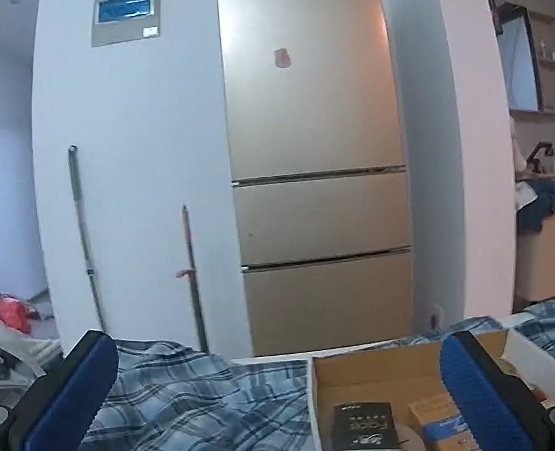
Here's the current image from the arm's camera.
estimated 3D distance, point column 408, row 405 to point column 277, row 21 ... 1080 millimetres
nearer of point column 277, row 21 and point column 89, row 287 ... Point column 277, row 21
depth to point column 373, row 83 ... 1100 millimetres
distance camera to point column 349, row 303 ... 1157 millimetres
